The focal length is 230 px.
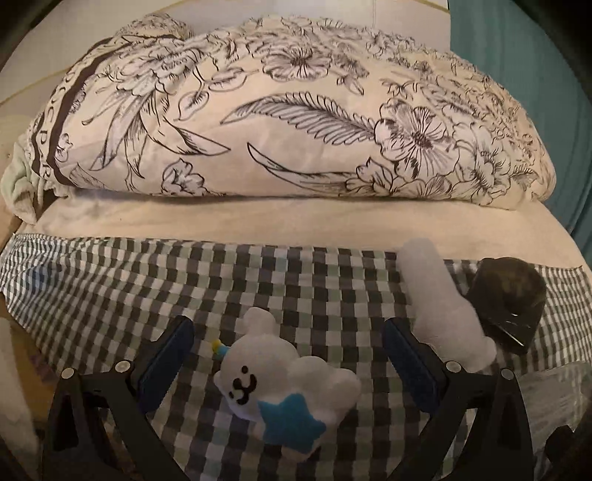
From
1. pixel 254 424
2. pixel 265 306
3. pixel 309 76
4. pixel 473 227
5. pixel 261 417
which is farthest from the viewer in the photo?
pixel 473 227

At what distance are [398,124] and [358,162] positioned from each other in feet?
0.200

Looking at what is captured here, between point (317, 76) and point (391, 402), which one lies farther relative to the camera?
point (317, 76)

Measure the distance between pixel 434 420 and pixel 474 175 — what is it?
26.7 cm

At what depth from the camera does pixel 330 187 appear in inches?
8.10

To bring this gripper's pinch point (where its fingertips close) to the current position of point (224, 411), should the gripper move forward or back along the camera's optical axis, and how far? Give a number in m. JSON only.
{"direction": "back", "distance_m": 0.032}

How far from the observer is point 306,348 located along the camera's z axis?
0.415 ft

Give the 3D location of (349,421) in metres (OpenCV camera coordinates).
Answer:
(0.033, 0.089, 0.093)

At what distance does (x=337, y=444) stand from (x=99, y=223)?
0.347 m

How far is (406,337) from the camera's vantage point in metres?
0.087

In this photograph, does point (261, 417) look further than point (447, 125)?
No

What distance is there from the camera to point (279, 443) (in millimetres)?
66

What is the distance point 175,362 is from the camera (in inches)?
3.31

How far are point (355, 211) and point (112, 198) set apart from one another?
0.347 m

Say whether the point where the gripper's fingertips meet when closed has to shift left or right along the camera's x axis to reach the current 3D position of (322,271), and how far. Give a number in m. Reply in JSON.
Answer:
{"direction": "right", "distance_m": 0.026}

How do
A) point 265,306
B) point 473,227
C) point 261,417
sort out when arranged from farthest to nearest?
point 473,227, point 265,306, point 261,417

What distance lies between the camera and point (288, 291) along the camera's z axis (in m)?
0.152

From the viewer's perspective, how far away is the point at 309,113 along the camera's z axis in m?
0.171

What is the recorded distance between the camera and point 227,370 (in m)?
0.087

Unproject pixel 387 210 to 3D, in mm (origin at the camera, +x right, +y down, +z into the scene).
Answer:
(103, -44, 216)

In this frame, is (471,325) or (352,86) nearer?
(471,325)

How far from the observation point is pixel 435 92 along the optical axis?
0.186 meters

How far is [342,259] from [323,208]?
7.0cm

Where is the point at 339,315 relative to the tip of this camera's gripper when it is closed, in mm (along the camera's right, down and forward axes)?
(33, 5, 9)

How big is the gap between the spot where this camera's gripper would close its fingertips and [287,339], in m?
0.016

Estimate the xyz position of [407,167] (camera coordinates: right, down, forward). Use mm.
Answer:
(114, -82, 184)

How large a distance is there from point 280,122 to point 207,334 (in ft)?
0.570
